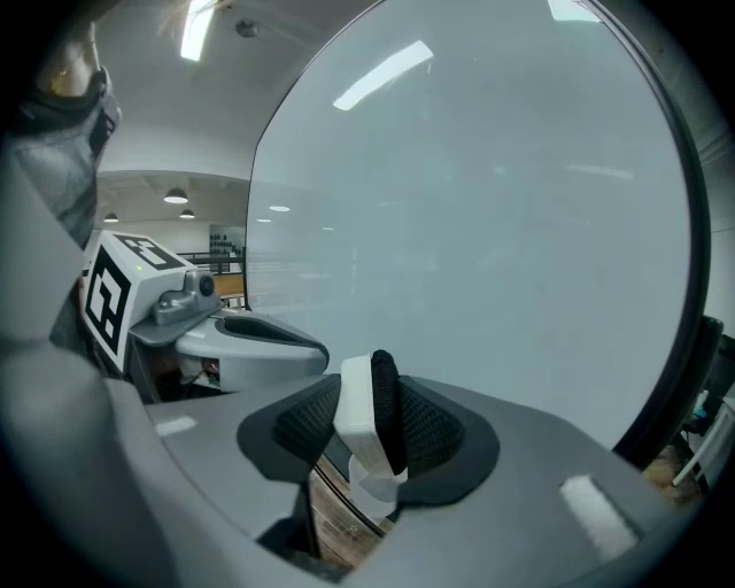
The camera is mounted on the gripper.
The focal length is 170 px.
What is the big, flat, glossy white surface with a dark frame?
A whiteboard.
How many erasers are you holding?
You are holding one eraser.
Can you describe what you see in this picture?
A gripper holds a white-and-black eraser in front of a large whiteboard, with another gripper-like device and a cube bearing black-and-white markers off to the left.
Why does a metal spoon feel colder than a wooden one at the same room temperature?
Metal conducts heat away from your hand faster than wood does.
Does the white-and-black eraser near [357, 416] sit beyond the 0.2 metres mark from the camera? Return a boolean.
false
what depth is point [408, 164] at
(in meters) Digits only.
0.141
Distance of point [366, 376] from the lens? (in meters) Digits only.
0.104
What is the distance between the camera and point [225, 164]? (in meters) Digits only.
1.580
